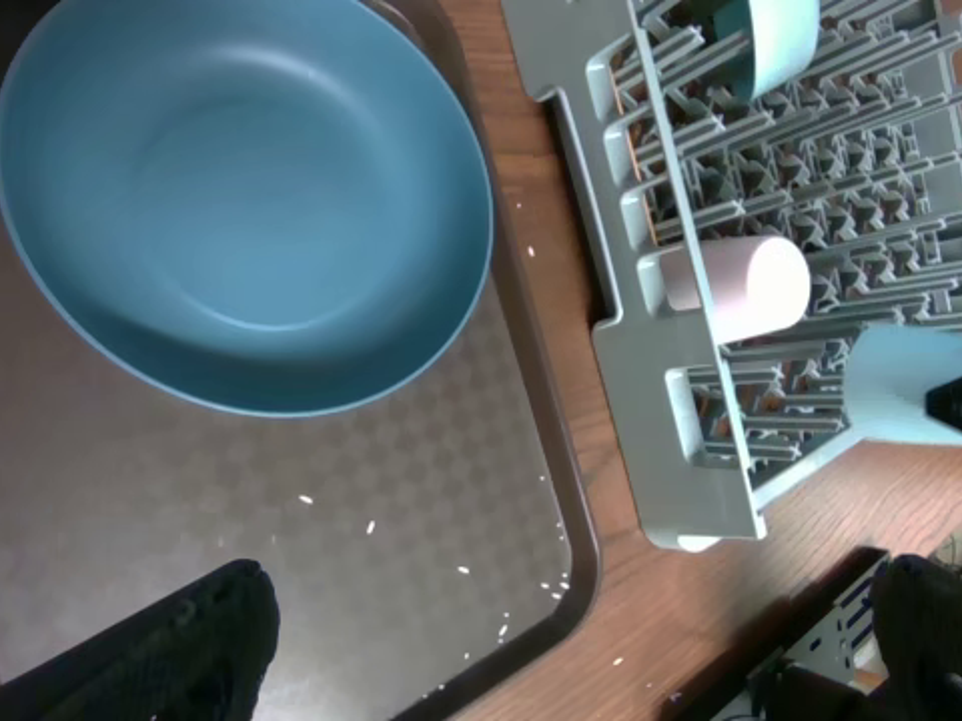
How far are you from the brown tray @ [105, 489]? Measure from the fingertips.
27.5 centimetres
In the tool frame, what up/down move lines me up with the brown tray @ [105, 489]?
down by 10.2 centimetres
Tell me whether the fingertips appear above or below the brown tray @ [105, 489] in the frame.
below
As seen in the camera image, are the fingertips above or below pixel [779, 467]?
below
